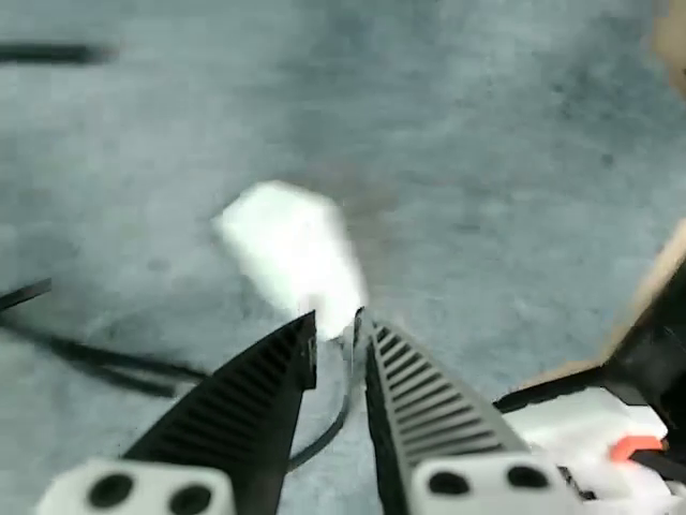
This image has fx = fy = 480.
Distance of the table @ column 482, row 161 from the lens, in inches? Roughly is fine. Roughly 6 inches
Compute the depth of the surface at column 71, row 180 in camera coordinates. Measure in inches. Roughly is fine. Roughly 6 inches
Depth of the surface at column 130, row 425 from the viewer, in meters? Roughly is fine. Roughly 0.21 meters
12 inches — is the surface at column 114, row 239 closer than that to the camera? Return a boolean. True
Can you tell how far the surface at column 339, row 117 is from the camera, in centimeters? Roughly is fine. Roughly 15 centimeters
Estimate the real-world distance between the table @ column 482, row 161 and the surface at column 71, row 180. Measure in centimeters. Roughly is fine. Roughly 13 centimeters
